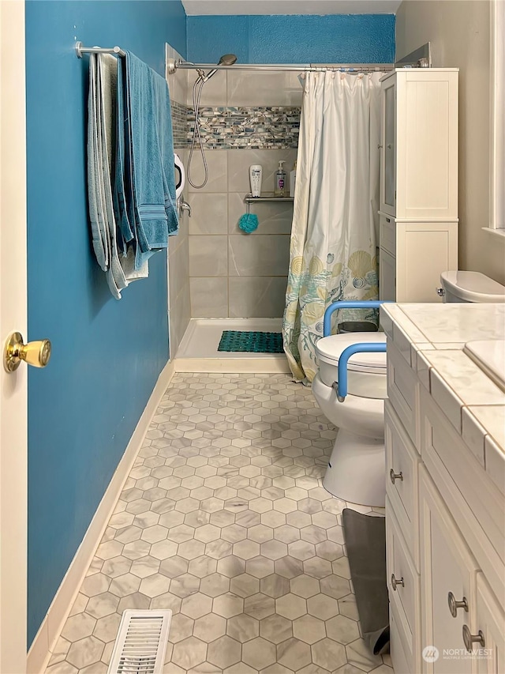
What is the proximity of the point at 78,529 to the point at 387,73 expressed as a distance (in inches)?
101

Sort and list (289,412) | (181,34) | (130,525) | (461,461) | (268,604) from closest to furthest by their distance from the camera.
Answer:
(461,461) < (268,604) < (130,525) < (289,412) < (181,34)

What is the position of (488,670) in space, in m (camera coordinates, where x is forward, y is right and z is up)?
(0.84, 0.29, -0.42)

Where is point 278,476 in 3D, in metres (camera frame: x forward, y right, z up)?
(2.62, 0.10, -0.55)

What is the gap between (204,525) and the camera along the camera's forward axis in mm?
2262

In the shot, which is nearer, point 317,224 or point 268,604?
point 268,604

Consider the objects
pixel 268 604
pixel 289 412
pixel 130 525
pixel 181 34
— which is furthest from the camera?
pixel 181 34

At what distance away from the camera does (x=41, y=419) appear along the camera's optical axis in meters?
1.61

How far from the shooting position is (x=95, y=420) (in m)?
2.14

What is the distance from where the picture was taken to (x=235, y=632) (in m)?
1.73

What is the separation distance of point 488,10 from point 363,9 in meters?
2.02

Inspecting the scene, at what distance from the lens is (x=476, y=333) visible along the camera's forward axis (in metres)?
1.33

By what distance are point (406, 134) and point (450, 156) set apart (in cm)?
21

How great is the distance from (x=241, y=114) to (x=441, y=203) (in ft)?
6.80

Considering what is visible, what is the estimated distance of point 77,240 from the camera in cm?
192

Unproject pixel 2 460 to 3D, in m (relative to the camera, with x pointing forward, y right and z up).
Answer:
(0.99, -0.37, -0.18)

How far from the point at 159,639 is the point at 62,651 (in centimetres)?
24

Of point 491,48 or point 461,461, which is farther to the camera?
point 491,48

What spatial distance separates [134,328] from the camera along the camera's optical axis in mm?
2824

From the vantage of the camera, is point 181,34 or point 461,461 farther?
point 181,34

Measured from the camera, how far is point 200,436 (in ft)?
9.96

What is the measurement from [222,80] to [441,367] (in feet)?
12.8

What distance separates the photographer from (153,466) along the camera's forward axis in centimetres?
273
